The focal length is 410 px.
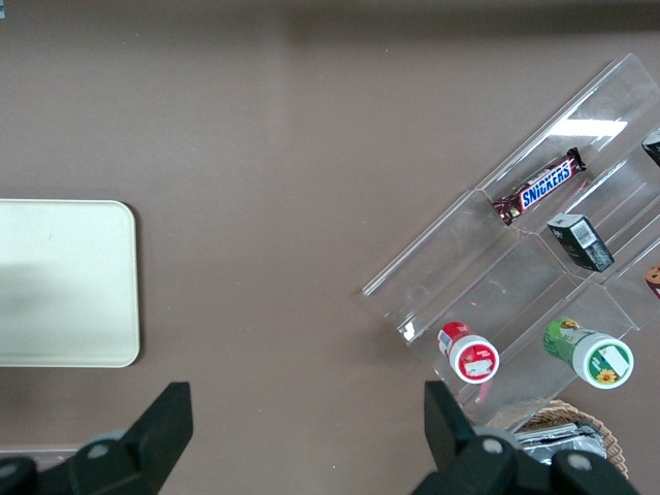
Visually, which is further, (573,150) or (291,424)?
(291,424)

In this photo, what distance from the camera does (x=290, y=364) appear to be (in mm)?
631

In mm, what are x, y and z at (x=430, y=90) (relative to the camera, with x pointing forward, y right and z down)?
(595, 137, -224)

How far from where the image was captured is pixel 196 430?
64.0 cm

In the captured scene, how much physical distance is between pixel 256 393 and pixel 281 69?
487mm

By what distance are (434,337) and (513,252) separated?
6.80 inches

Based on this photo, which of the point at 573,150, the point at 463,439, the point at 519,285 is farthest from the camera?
the point at 519,285

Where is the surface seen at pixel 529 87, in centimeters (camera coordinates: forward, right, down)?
(59.5, 27.9, -22.8)

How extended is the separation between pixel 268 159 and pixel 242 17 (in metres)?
0.199

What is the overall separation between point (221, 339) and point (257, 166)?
0.270 m

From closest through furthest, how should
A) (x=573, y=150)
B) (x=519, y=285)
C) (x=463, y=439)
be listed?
1. (x=463, y=439)
2. (x=573, y=150)
3. (x=519, y=285)

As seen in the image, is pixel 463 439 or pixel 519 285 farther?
pixel 519 285

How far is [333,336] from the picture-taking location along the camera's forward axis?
62.6cm

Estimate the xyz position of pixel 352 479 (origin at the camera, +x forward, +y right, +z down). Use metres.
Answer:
(0.651, 0.025, 0.372)

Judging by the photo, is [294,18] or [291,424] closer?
[294,18]

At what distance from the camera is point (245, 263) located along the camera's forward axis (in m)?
0.618

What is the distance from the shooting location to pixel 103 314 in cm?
62.1

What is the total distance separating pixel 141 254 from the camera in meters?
0.614

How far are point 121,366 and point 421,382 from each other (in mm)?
460

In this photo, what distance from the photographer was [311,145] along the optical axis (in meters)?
0.600

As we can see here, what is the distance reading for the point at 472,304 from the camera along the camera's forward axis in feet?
2.006

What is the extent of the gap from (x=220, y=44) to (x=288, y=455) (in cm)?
62.6

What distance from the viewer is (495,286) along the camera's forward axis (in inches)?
24.09
